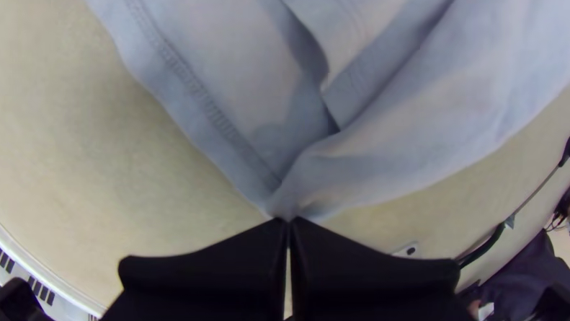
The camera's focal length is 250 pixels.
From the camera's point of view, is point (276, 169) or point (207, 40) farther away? point (276, 169)
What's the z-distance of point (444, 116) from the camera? 3.8 inches
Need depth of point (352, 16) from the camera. 2.9 inches
